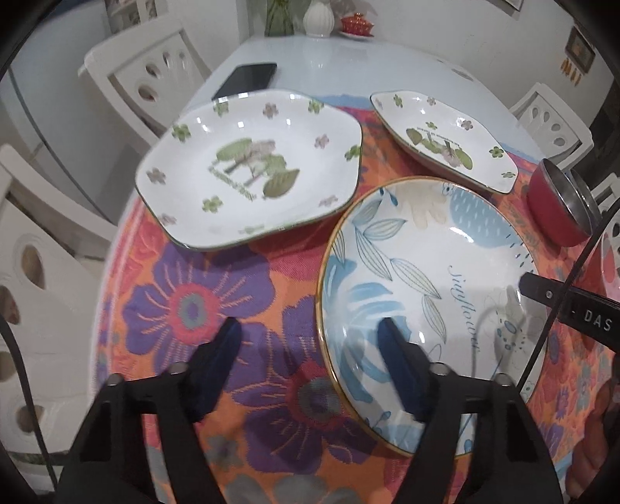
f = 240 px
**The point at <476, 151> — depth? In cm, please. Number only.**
22.9

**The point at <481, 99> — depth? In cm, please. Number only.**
38.3

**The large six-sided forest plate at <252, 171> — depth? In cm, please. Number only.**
19.0

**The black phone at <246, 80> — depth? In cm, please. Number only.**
29.3

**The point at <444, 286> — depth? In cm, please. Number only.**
15.3

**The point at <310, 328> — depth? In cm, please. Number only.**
14.4

